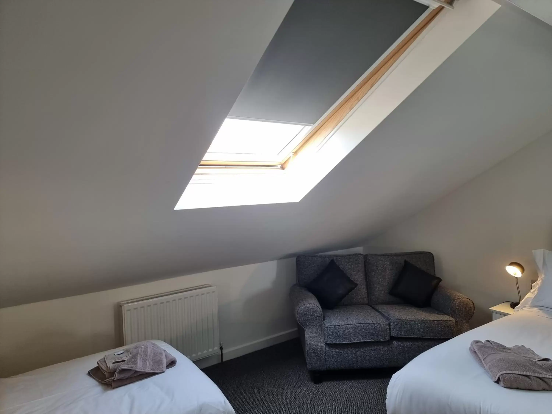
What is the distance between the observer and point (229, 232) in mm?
2682

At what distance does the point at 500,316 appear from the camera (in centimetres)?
303

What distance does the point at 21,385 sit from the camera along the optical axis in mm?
1941

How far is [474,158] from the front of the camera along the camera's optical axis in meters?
3.12

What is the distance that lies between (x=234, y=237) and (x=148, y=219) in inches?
32.7

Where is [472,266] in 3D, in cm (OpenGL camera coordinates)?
(199, -60, -365)

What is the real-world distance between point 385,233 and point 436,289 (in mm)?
1076

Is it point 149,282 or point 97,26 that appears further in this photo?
point 149,282

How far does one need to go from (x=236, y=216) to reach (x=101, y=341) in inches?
56.2

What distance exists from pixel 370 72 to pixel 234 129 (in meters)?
0.92

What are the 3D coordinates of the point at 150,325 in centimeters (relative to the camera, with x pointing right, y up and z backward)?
(-99, -94, -284)

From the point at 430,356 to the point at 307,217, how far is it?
1.34 metres

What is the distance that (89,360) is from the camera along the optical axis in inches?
87.7

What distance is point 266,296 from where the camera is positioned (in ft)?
12.0

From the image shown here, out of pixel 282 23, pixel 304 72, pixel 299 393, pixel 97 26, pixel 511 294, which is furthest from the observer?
pixel 511 294

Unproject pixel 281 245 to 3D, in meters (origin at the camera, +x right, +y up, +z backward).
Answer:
(0.05, -0.36, -3.35)

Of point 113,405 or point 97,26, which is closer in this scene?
point 97,26

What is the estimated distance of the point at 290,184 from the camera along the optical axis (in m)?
2.70

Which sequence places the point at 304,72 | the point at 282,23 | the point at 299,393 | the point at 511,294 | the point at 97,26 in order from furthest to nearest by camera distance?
the point at 511,294 → the point at 299,393 → the point at 304,72 → the point at 282,23 → the point at 97,26

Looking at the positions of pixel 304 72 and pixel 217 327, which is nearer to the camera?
pixel 304 72

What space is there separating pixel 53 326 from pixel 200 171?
1492 millimetres

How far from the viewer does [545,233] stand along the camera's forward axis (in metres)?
3.19

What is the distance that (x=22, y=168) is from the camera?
55.3 inches
